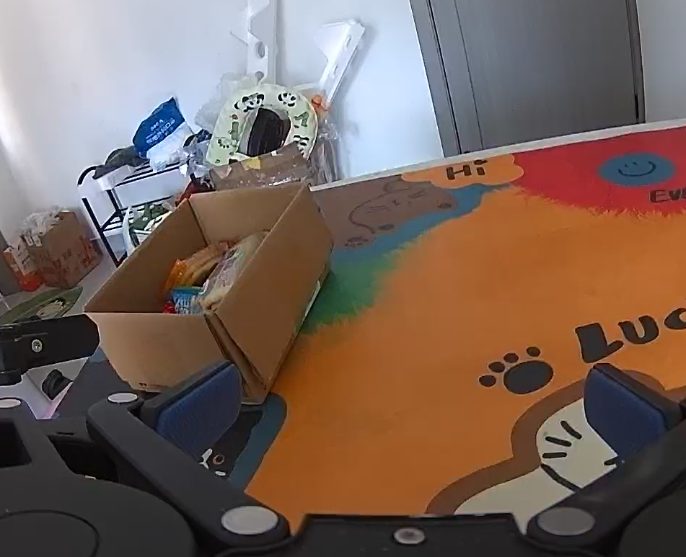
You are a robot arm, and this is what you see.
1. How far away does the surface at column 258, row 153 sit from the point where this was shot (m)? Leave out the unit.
1.909
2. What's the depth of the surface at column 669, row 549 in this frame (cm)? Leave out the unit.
4.6
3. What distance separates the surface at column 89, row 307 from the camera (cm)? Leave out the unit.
43.2
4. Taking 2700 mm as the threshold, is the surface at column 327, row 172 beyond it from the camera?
no
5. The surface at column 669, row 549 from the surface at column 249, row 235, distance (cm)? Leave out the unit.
54.2
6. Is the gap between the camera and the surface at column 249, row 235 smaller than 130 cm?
yes
